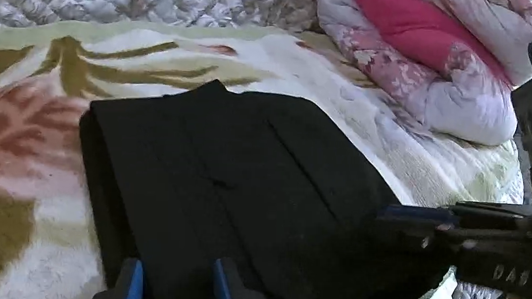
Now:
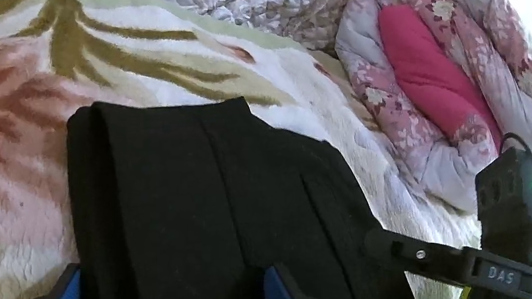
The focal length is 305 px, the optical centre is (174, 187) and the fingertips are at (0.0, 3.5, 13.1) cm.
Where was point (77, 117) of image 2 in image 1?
[83, 118]
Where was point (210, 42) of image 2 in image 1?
[192, 46]
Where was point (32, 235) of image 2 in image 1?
[59, 191]
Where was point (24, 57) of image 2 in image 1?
[41, 88]
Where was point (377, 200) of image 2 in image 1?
[372, 142]
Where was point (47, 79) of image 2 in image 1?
[61, 100]
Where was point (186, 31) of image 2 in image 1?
[168, 42]
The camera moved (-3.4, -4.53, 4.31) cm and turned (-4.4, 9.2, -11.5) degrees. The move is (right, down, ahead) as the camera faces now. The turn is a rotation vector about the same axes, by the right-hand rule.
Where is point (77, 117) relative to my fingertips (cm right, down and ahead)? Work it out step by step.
Match in image 1: (83, 118)
Lens distortion: small
Without the rotation = (83, 118) rotated by (4.4, -9.2, 11.5) degrees = (44, 64)
Shift in y = 64 - 117 = -53 px
Pixels from centre = 64 - 187 = -123 px
Depth = (focal length * move down - pixels from centre * move ahead) / shift = (305 * (-4.53) - (-123) * 4.31) / (-53) = (-1381.65 - (-530.13)) / (-53) = -851.52 / (-53) = 16.1 cm
Right of the camera: about -5.4 cm
Down from the camera: about -3.8 cm
Offset = (right, down, depth) - fingertips = (-5.4, -3.8, 16.1) - (0.0, 3.5, 13.1) = (-5.4, -7.3, 3.0) cm
Between the fingers? no
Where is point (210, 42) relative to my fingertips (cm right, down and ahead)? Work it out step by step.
Match in image 1: (192, 46)
Lens distortion: large, but it has little effect on this depth
Without the rotation = (192, 46) rotated by (4.4, -9.2, 11.5) degrees = (174, 19)
Shift in x = 174 - 210 = -36 px
Pixels from centre = 174 - 174 = 0 px
Depth = (focal length * move right - pixels from centre * move ahead) / shift = (305 * (-3.4) - 0 * 4.31) / (-36) = (-1037 - 0) / (-36) = -1037 / (-36) = 28.8 cm
Right of the camera: about 3.8 cm
Down from the camera: about -14.9 cm
Offset = (right, down, depth) - fingertips = (3.8, -14.9, 28.8) - (0.0, 3.5, 13.1) = (3.8, -18.4, 15.7) cm
Between the fingers? no
